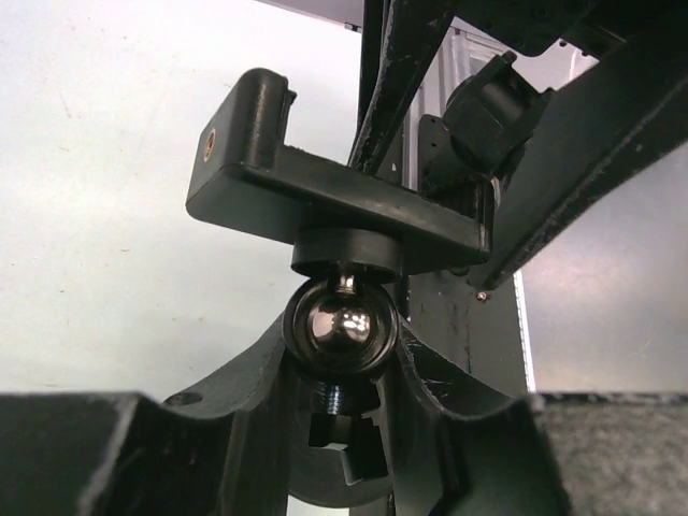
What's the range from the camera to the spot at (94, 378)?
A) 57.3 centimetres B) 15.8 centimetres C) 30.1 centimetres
C
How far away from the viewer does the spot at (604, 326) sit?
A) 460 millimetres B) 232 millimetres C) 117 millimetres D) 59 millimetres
A
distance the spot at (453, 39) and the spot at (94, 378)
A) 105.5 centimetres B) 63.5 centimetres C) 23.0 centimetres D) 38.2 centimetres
B
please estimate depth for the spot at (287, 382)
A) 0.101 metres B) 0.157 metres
A
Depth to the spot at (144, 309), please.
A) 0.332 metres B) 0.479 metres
A
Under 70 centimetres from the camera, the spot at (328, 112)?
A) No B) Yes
B
